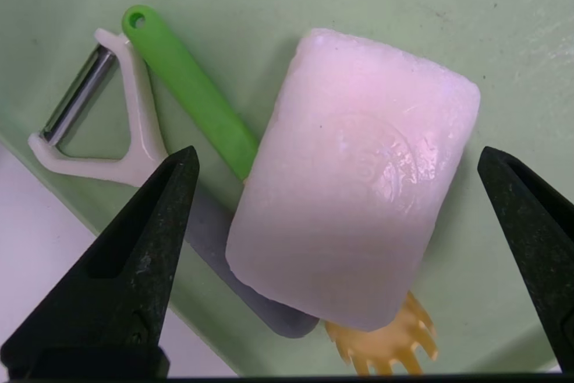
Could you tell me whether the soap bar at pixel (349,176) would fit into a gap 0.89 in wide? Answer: No
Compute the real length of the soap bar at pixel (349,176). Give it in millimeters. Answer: ~84 mm
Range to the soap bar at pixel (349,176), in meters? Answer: ~0.106 m
